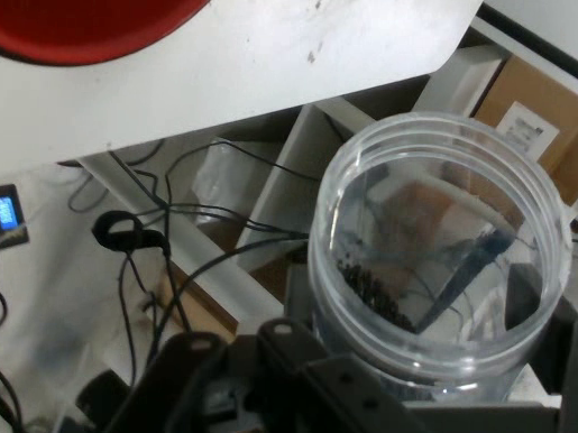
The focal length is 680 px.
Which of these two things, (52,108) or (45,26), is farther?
(52,108)

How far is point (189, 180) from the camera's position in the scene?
5.083ft

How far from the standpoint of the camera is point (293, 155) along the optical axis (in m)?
1.35

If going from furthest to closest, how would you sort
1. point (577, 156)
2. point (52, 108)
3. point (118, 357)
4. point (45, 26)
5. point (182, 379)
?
point (118, 357), point (577, 156), point (52, 108), point (45, 26), point (182, 379)

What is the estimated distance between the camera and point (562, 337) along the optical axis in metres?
0.16

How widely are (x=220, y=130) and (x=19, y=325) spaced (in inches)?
23.10

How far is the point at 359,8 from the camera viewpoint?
506 mm

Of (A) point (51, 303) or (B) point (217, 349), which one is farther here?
(A) point (51, 303)

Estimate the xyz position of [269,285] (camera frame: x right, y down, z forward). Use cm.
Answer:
(-4.5, 16.4, 160.8)

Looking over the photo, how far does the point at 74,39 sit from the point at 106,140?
0.14 metres

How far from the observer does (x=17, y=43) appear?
0.728 ft

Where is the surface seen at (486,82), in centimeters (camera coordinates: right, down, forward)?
(35.6, -24.3, 122.0)

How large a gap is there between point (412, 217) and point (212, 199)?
145.4 centimetres

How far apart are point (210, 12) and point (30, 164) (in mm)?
127

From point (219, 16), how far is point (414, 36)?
276mm

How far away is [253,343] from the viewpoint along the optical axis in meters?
0.15

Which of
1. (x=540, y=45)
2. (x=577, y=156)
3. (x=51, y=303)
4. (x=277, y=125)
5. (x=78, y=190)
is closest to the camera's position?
(x=540, y=45)

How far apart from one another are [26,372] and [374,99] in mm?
1012

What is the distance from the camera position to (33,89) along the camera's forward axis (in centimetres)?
32.0

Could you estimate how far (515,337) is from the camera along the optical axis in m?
0.15

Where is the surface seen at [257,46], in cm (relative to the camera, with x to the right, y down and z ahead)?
(-2.0, -10.9, 43.6)

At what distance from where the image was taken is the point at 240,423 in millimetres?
142

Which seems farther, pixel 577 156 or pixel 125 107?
pixel 577 156
